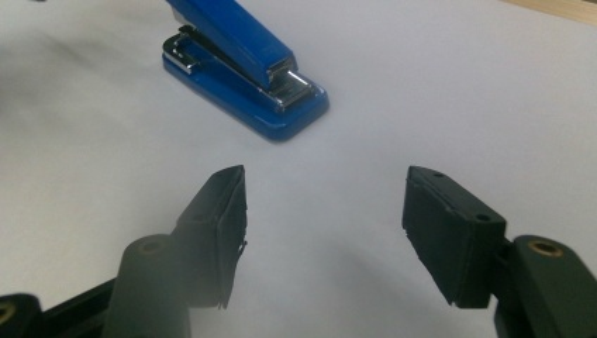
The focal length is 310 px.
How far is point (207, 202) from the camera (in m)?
0.077
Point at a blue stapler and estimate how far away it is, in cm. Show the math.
Pixel: (227, 57)
Opposite edges: (209, 98), (267, 31)
Apparent size = sqrt((267 - 209)**2 + (98 - 31)**2) = 89 px
True size ~ 5.6 cm
Depth = focal length * true size / apparent size = 310 * 5.6 / 89 = 19.5 cm
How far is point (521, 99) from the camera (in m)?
0.194
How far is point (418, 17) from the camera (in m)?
0.265
